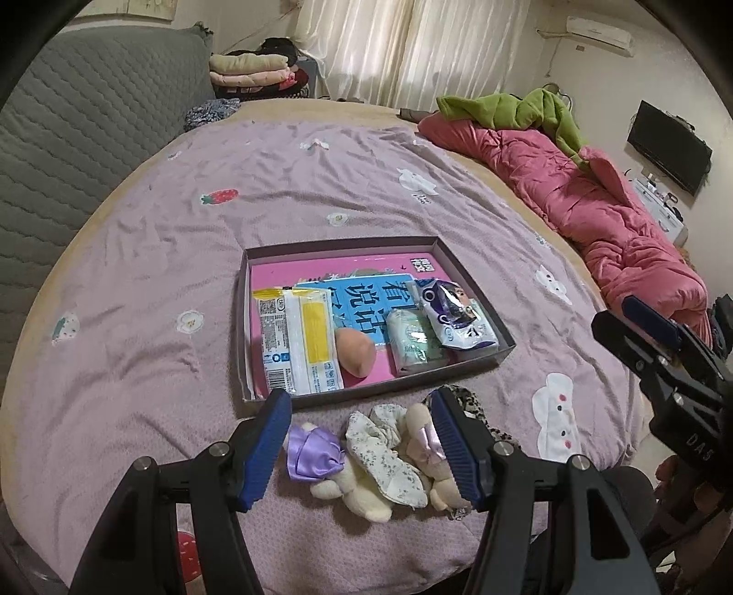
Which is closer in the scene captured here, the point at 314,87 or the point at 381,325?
the point at 381,325

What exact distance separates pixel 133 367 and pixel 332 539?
0.274 meters

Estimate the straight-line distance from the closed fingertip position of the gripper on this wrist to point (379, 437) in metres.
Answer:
0.113

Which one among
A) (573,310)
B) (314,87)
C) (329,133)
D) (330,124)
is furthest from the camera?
(314,87)

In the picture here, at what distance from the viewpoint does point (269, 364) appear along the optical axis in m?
0.242

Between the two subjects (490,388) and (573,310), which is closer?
(490,388)

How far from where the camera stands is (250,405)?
224 mm

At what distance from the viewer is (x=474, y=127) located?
81.4cm

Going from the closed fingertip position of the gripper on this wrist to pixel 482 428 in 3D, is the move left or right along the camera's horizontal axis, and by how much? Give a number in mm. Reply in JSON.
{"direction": "right", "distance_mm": 41}

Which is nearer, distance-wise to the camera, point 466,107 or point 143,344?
point 143,344

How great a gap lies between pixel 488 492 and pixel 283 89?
1950mm

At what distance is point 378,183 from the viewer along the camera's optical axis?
0.558 metres

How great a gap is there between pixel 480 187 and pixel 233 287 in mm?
660

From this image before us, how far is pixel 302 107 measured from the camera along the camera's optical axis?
106.8 cm

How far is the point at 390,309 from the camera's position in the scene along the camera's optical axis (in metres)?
0.349

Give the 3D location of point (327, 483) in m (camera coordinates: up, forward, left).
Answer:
(-0.126, 0.190, 0.028)

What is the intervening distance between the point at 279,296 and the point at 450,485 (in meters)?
0.230

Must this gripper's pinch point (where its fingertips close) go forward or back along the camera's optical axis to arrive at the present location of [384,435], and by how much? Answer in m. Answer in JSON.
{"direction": "forward", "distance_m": 0.098}

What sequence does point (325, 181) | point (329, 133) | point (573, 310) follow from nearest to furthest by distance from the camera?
1. point (573, 310)
2. point (325, 181)
3. point (329, 133)

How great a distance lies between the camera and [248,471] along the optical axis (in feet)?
0.221

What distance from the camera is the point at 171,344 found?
263mm

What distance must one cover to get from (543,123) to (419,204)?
83.9 centimetres

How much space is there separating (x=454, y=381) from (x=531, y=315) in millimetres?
206

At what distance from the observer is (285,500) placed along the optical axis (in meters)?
0.199

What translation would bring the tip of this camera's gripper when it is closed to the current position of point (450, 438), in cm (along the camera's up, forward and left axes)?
(-0.7, -4.0, -3.1)

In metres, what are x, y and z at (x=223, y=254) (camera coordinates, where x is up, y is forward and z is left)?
(0.097, 0.368, 0.205)

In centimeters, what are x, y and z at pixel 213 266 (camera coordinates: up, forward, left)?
(7.5, 34.9, 21.0)
